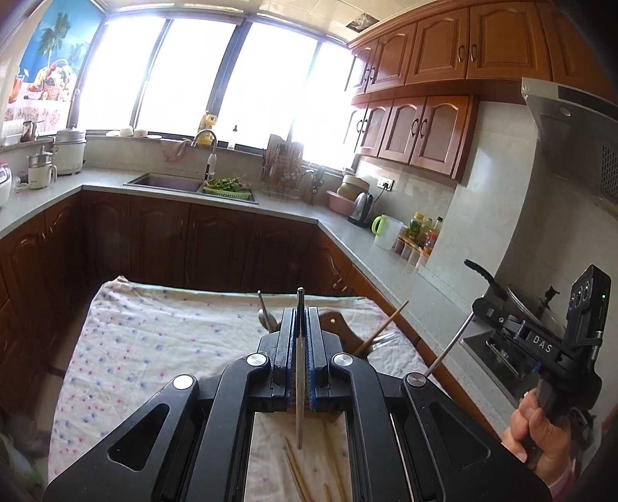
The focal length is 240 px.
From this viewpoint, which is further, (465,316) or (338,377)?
(465,316)

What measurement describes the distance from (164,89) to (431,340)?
7.318ft

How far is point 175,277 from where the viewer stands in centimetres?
127.8

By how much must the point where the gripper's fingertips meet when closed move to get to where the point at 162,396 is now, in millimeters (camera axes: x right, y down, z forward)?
(-41, 8, -76)

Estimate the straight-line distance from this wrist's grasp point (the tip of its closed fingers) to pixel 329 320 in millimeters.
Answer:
212

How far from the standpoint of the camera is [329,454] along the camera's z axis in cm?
26.9

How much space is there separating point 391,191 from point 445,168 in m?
0.746

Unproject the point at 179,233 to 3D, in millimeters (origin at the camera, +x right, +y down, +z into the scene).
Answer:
(-639, -109, 1176)

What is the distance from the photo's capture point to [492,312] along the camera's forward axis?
16.8 cm

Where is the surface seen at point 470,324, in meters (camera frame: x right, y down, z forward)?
(0.612, 0.252, 0.653)

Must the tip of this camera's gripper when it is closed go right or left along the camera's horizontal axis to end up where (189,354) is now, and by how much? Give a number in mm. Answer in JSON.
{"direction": "left", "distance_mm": 199}

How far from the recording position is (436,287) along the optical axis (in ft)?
2.911

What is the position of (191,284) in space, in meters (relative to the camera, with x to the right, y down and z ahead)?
(-0.637, 0.184, 1.324)

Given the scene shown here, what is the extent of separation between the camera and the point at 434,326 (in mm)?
599

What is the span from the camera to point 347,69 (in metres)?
1.475

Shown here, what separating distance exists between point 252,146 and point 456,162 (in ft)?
4.771

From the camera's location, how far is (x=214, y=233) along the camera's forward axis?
123.5cm

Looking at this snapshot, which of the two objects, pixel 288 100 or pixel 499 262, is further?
pixel 288 100

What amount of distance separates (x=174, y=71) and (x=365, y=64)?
4.807 feet

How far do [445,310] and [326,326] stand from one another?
2.049 feet

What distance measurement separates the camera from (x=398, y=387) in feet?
0.219

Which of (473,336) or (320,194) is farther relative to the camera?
(320,194)

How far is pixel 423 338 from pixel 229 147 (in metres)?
1.664

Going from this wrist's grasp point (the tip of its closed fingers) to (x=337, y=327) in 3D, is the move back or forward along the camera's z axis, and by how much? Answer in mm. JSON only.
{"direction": "forward", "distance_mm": 200}

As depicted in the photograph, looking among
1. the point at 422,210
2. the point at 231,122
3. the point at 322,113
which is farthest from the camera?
the point at 322,113

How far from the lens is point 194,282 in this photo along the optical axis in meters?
1.326

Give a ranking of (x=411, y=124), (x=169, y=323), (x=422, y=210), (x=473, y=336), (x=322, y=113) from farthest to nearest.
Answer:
(x=322, y=113), (x=422, y=210), (x=411, y=124), (x=473, y=336), (x=169, y=323)
